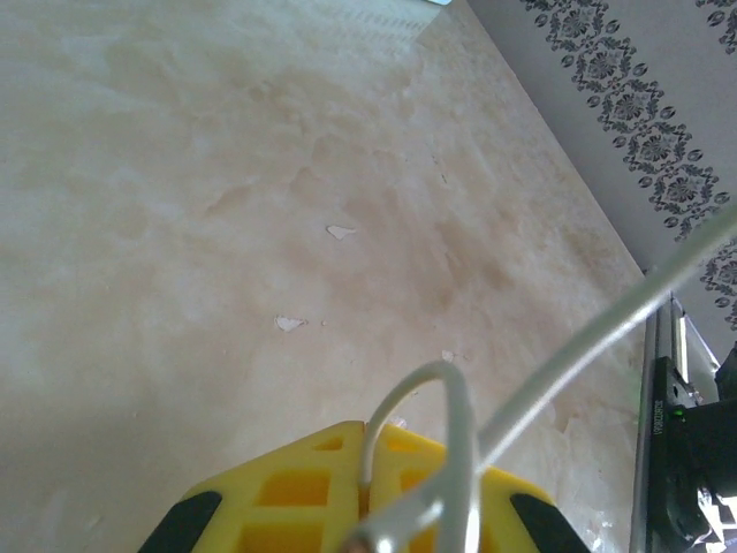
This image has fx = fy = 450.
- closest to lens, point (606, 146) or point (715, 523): point (715, 523)
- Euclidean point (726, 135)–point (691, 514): 434 mm
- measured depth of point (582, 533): 209 mm
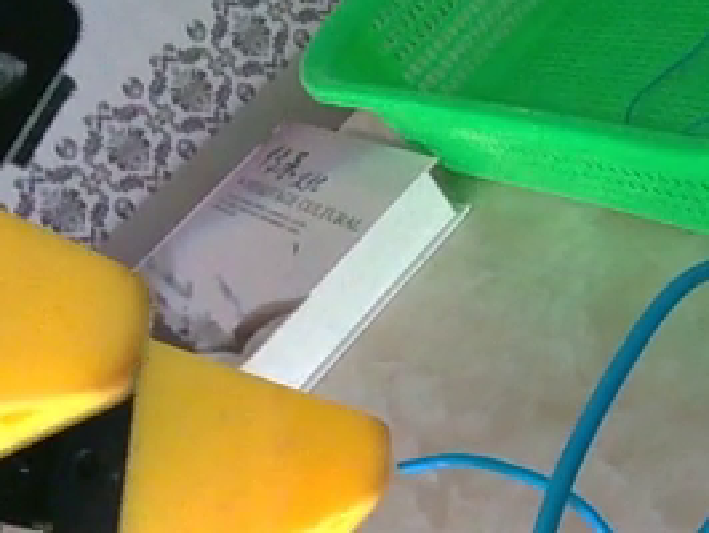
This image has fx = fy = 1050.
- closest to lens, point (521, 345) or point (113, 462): point (113, 462)
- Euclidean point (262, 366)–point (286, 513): 340 mm
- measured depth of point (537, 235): 541 mm
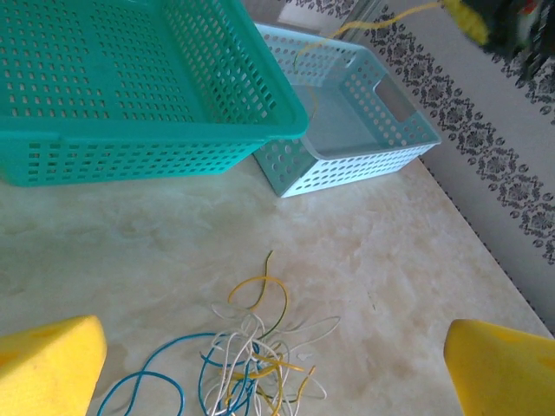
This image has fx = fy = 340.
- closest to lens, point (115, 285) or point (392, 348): point (115, 285)
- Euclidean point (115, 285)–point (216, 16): 302 mm
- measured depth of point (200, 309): 276 mm
